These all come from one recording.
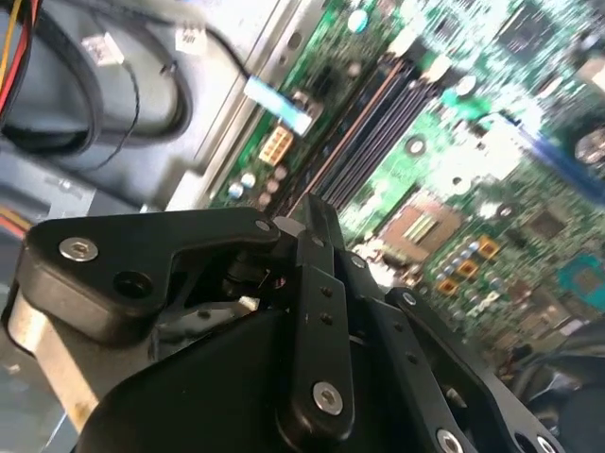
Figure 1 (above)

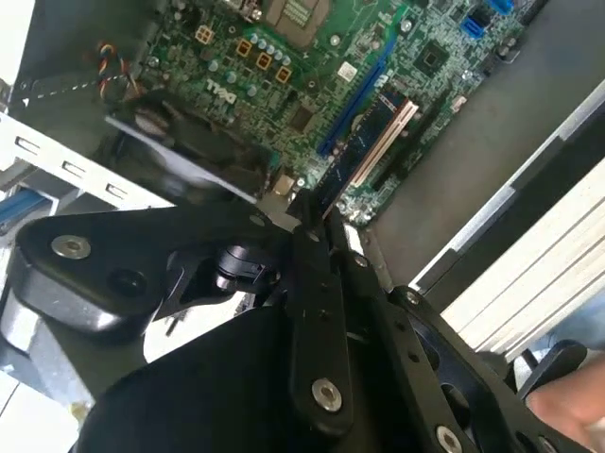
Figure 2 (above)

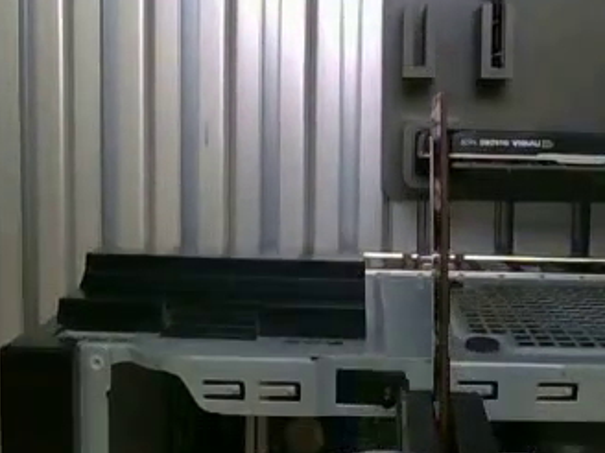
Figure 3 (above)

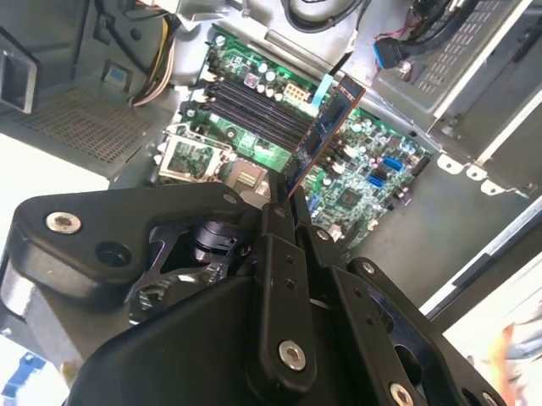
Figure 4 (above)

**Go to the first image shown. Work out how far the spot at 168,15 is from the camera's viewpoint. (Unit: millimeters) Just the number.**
188

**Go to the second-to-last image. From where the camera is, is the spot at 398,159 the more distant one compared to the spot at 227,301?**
Yes.

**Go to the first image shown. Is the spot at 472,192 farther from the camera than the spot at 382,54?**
Yes.

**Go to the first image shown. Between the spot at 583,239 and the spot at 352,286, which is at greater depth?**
spot at 583,239

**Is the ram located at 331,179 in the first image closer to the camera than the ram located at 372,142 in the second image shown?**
No.

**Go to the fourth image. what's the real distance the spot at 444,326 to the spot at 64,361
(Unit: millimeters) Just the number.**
258

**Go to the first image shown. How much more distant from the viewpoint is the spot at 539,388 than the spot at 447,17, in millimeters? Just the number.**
43

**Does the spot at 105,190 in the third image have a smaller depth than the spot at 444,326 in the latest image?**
No.

